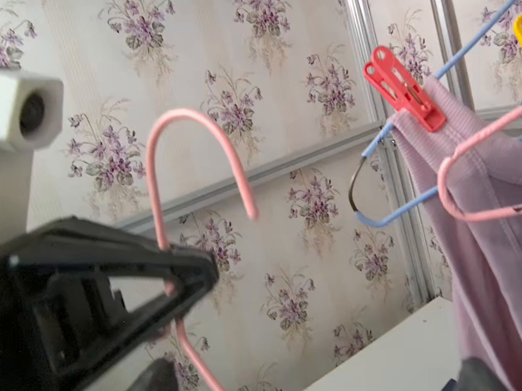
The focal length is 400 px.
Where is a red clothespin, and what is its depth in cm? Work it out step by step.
Pixel: (406, 97)
Edge pixels: (371, 56), (435, 131)
Size in pixels = √((435 - 371)² + (131 - 56)²) = 99 px
Actual size ≈ 5.4 cm
Distance from the camera = focal length · actual size / size in pixels = 400 · 5.4 / 99 = 21.8 cm
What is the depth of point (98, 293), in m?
0.185
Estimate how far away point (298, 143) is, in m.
0.845
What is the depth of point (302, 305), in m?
0.848
